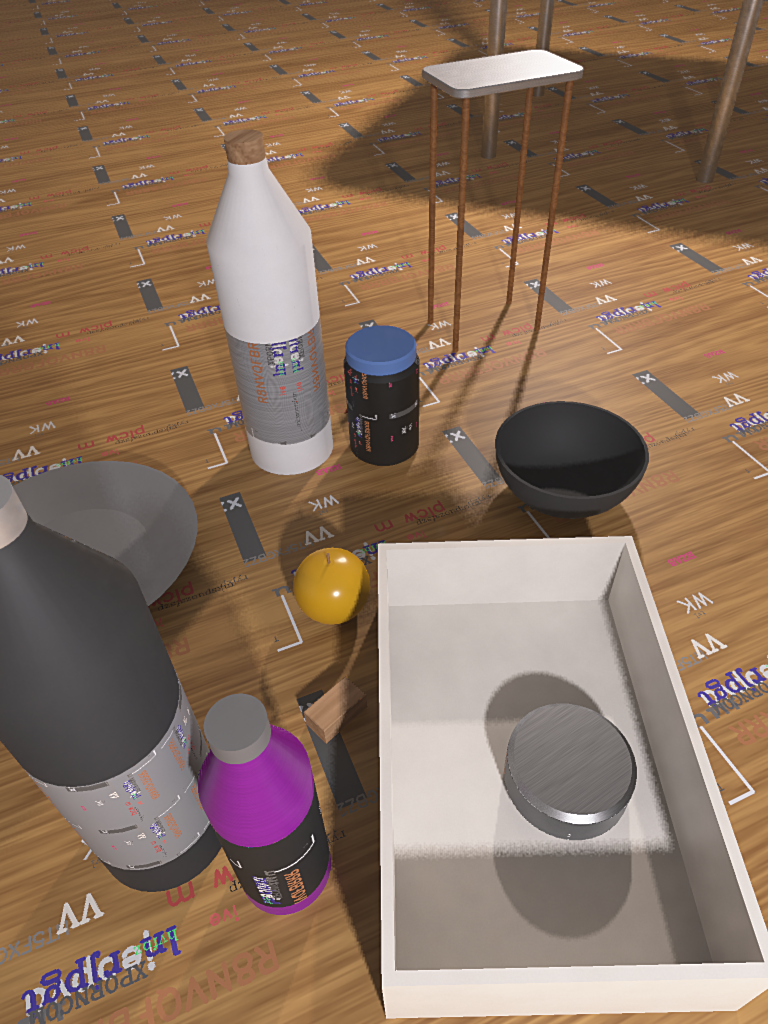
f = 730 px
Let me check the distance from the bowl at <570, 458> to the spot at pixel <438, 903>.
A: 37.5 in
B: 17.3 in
B
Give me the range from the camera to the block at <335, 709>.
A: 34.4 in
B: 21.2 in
B
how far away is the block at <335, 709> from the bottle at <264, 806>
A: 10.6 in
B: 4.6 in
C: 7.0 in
C
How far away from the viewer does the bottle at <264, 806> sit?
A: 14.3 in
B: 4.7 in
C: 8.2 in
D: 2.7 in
A
